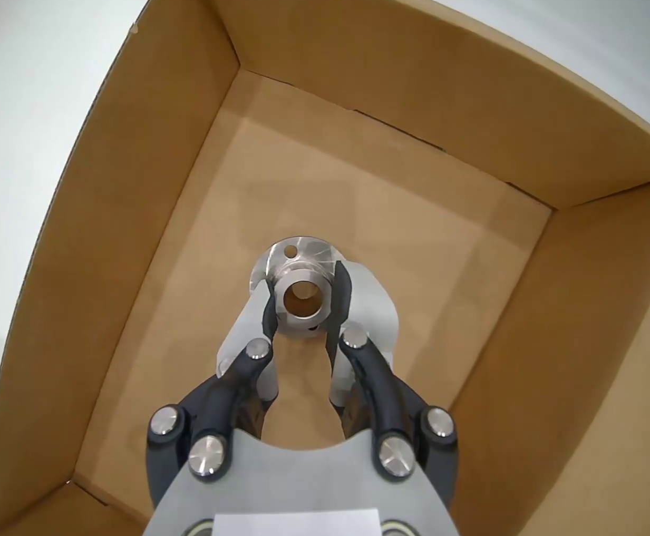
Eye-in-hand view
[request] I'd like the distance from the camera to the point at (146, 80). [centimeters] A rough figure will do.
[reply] 10 cm
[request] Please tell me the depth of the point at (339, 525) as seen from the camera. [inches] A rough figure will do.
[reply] 2 in
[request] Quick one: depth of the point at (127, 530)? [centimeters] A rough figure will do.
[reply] 14 cm
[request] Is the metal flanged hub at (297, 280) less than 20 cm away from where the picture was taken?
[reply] yes
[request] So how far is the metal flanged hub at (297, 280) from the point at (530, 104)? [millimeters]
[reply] 119 mm
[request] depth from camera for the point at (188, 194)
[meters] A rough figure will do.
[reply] 0.14 m
